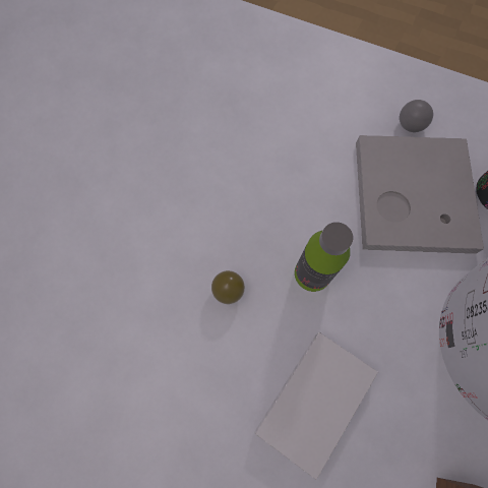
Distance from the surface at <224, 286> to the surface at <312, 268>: 10.3 cm
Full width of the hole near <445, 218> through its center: 1.3 cm
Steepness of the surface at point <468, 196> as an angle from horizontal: 0 degrees
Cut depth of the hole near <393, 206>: 0.4 cm
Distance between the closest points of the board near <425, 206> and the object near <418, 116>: 1.0 cm
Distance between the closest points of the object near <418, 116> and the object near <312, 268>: 21.7 cm
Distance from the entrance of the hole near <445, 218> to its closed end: 1.3 cm
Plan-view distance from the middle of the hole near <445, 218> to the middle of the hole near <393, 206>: 6.5 cm
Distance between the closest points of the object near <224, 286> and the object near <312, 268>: 6.5 cm
